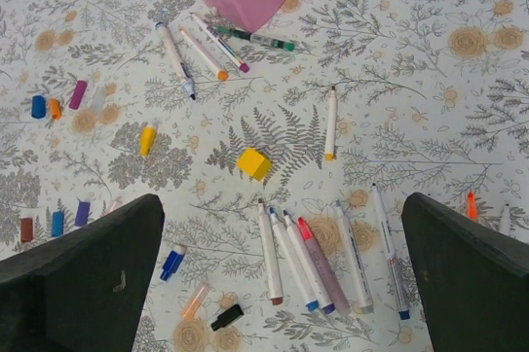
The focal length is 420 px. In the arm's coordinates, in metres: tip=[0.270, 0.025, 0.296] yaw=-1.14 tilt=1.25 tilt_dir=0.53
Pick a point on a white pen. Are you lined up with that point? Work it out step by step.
White pen: at (351, 246)
Spot straight below the gripper: (372, 268)
Offset right in the picture: about -0.018 m
Offset up in the picture: about 0.020 m
Picture right, in the arm's axes = (cos(yaw), sin(yaw)) = (cos(-1.14), sin(-1.14)) = (0.418, -0.909)
Picture up, in the arm's axes = (-sin(yaw), cos(yaw)) = (0.909, 0.418)
Move = offset right * picture right + offset up * picture up = -0.018 * (0.418, -0.909) + 0.020 * (0.909, 0.418) = (0.011, 0.025) m
New position = tip + move = (0.270, 0.025) + (0.011, 0.025) = (0.281, 0.050) m
Distance to move = sqrt(0.011^2 + 0.025^2) = 0.027 m
Lined up (within 0.02 m)? 0.027 >= 0.02, so no
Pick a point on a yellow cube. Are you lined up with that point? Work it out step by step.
Yellow cube: at (253, 163)
Spot straight below the gripper: (372, 268)
Offset right in the picture: about -0.115 m
Offset up in the picture: about 0.111 m
Picture right, in the arm's axes = (cos(yaw), sin(yaw)) = (cos(-1.14), sin(-1.14)) = (0.418, -0.909)
Picture up, in the arm's axes = (-sin(yaw), cos(yaw)) = (0.909, 0.418)
Move = offset right * picture right + offset up * picture up = -0.115 * (0.418, -0.909) + 0.111 * (0.909, 0.418) = (0.053, 0.151) m
New position = tip + move = (0.270, 0.025) + (0.053, 0.151) = (0.323, 0.176) m
Distance to move = sqrt(0.053^2 + 0.151^2) = 0.160 m
Lined up (within 0.02 m)? 0.160 >= 0.02, so no
